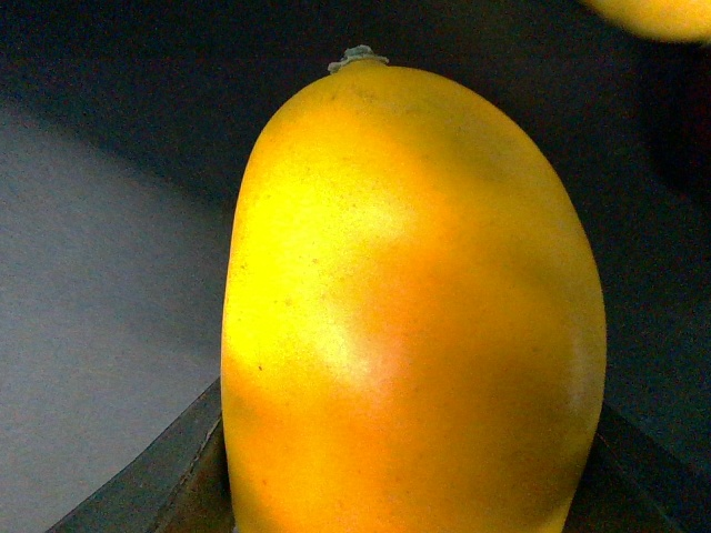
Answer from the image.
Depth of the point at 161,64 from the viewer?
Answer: The depth is 13.0 cm.
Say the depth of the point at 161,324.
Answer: Estimated at 13.2 cm.
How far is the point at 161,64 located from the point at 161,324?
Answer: 7.7 cm
